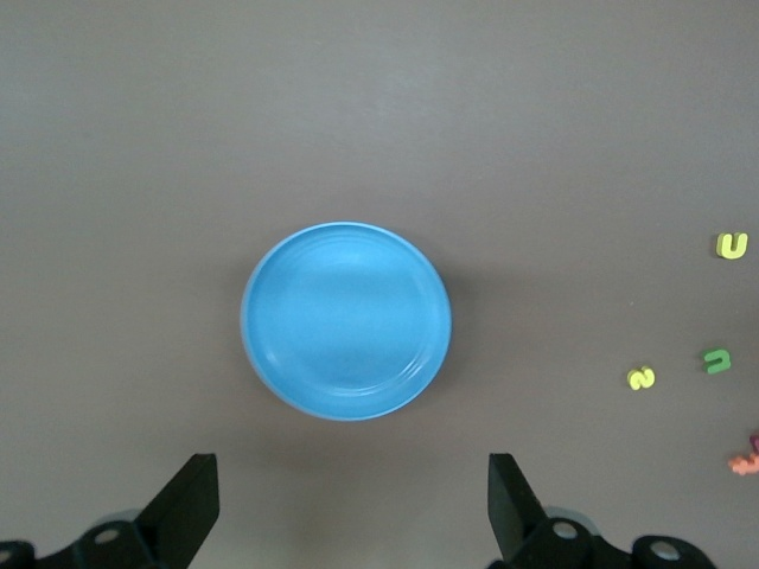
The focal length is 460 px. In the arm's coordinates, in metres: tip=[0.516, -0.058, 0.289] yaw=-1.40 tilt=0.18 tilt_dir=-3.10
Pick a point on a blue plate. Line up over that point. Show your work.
Blue plate: at (346, 311)
Going straight down, the gripper lands at: (378, 275)
Offset right in the image ≈ -0.033 m
Offset up in the image ≈ -0.036 m
Image right, in the arm's axes = (cos(yaw), sin(yaw)) = (cos(-1.40), sin(-1.40)) = (0.170, -0.985)
Image up, in the arm's axes = (-sin(yaw), cos(yaw)) = (0.985, 0.170)
Move = offset right * image right + offset up * image up = -0.033 * (0.170, -0.985) + (-0.036) * (0.985, 0.170) = (-0.041, 0.026) m
Goal = tip + move = (0.516, -0.058) + (-0.041, 0.026) = (0.475, -0.032) m
Distance to move = sqrt((-0.041)^2 + 0.026^2) = 0.049 m
Lined up before moving (within 0.02 m)? 0.049 >= 0.02, so no
